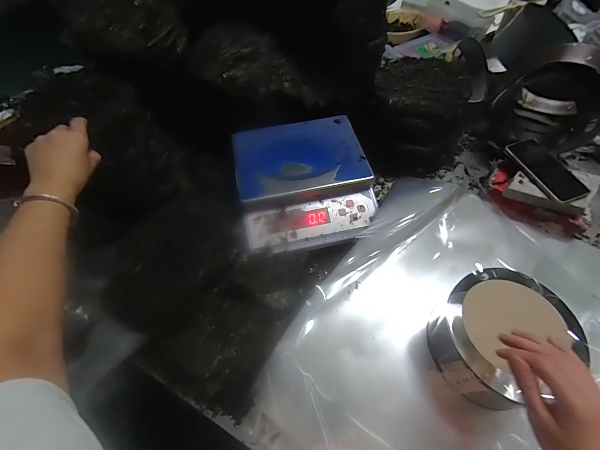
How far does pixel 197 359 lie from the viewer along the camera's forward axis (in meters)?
0.48

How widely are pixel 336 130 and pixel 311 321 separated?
1.376ft

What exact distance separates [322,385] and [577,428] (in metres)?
0.33

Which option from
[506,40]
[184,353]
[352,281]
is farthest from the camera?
[506,40]

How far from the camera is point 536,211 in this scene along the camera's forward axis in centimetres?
63.4

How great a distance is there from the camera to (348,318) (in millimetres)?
541

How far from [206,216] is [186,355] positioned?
9.81 inches

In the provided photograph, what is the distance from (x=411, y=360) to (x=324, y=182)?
0.36 m

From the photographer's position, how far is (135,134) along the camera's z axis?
53.3cm

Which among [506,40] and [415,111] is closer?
[415,111]

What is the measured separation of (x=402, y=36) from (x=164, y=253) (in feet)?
3.47

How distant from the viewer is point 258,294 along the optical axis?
1.755 ft

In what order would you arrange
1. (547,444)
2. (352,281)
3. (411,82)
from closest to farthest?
1. (547,444)
2. (352,281)
3. (411,82)

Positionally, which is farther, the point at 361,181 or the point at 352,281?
the point at 361,181

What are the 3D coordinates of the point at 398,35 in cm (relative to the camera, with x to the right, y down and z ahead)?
(34.4, -65.9, 105.1)

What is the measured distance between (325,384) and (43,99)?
25.90 inches

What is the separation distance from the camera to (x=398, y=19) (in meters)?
1.09

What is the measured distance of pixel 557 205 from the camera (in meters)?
0.59

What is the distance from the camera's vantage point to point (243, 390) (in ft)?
1.63

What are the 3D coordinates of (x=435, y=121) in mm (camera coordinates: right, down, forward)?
(288, -219, 641)

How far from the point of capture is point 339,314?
0.54m

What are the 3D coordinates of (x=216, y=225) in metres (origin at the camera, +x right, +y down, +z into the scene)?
(-0.159, 0.001, 0.575)

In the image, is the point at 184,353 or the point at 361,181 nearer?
the point at 184,353
